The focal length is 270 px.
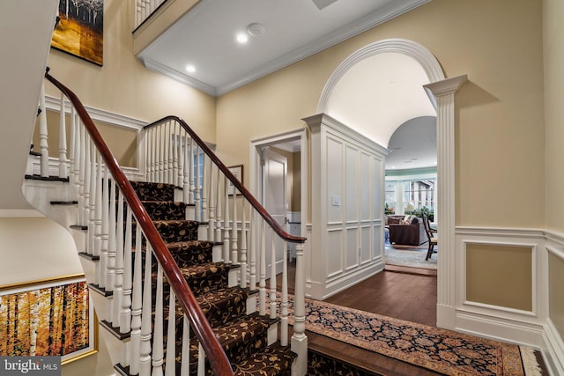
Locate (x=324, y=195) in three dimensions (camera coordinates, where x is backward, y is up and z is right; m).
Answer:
(-3.37, -0.09, 0.53)

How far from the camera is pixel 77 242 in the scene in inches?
83.4

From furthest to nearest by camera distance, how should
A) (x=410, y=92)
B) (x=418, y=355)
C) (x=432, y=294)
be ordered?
(x=410, y=92) > (x=432, y=294) > (x=418, y=355)

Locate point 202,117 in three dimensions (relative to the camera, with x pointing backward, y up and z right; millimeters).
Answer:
(-4625, 1205, -1363)

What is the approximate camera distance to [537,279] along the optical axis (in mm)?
2096

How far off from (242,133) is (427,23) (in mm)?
2794

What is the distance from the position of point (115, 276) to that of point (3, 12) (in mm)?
1405

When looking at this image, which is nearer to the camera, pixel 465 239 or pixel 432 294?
pixel 465 239

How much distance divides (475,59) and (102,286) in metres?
3.52

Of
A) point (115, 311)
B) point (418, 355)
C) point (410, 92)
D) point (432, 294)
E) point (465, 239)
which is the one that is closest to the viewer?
point (115, 311)

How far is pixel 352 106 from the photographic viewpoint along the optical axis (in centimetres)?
385

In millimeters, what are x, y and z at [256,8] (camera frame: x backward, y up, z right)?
(-2867, 1905, -266)

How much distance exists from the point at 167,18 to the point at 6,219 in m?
3.03

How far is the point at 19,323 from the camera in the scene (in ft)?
10.8

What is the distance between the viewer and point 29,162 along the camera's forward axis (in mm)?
2176

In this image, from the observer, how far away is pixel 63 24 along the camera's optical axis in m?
3.26

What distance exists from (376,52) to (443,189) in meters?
1.68

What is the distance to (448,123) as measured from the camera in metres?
2.49

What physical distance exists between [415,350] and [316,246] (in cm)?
149

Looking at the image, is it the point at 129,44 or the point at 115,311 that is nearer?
the point at 115,311

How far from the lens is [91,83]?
3.42 metres

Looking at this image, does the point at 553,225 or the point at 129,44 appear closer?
the point at 553,225

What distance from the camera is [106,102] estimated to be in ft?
11.6
